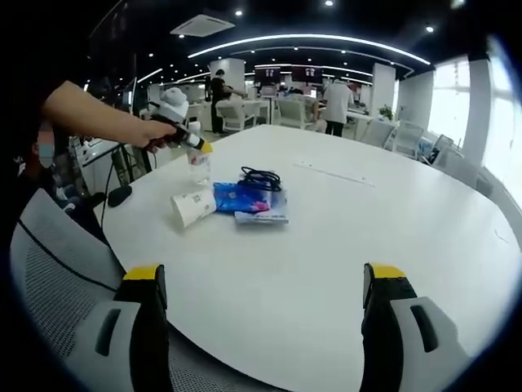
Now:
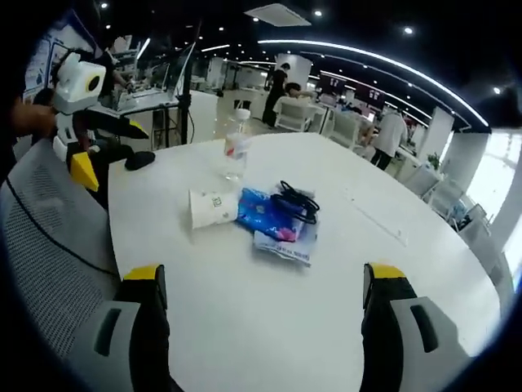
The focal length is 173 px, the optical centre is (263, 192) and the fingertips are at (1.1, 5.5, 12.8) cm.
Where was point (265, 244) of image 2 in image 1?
[245, 217]
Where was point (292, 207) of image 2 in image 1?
[257, 182]
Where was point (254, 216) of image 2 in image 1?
[230, 202]
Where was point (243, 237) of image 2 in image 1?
[226, 220]
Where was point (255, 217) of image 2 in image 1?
[231, 202]
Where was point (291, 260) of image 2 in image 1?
[270, 222]
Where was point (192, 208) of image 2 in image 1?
[179, 209]
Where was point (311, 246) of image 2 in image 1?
[284, 208]
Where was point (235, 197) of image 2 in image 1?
[210, 191]
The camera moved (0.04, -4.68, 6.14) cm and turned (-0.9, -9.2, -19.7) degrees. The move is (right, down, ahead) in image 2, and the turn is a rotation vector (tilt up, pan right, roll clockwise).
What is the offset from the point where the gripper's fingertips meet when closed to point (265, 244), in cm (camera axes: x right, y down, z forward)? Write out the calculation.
Match in image 1: (245, 217)
Lens distortion: small
Without the rotation = (245, 217) rotated by (0.9, 9.2, 19.7) degrees = (265, 211)
Disparity in y = 211 - 244 = -33 px
Pixels from centre = 211 - 192 = 19 px
Depth = (focal length × move down - pixels from centre × move ahead) / disparity = (173 × (-4.68) - 19 × 6.14) / (-33) = (-809.64 - 116.66) / (-33) = -926.3 / (-33) = 28.1 cm
Right of the camera ≈ 0.3 cm
Down from the camera ≈ 8.8 cm
From the fingertips = (right, down, depth) - fingertips = (0.3, 8.8, 28.1) - (1.1, 5.5, 12.8) = (-0.8, 3.3, 15.3) cm
Between the fingers? no
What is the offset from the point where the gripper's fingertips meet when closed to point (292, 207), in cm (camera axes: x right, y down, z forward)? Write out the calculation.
Match in image 1: (257, 182)
Lens distortion: small
Without the rotation = (257, 182) rotated by (0.9, 9.2, 19.7) degrees = (289, 183)
Disparity in y = 183 - 207 = -24 px
Pixels from centre = 183 - 192 = -9 px
Depth = (focal length × move down - pixels from centre × move ahead) / disparity = (173 × (-4.68) - (-9) × 6.14) / (-24) = (-809.64 - (-55.26)) / (-24) = -754.38 / (-24) = 31.4 cm
Right of the camera = (x - centre x) × depth / focal length = (292 - 263) × 31.4 / 173 = 5.3 cm
Down from the camera = (y - centre y) × depth / focal length = (207 - 192) × 31.4 / 173 = 2.7 cm
From the fingertips = (right, down, depth) - fingertips = (5.3, 2.7, 31.4) - (1.1, 5.5, 12.8) = (4.2, -2.8, 18.6) cm
Between the fingers? no
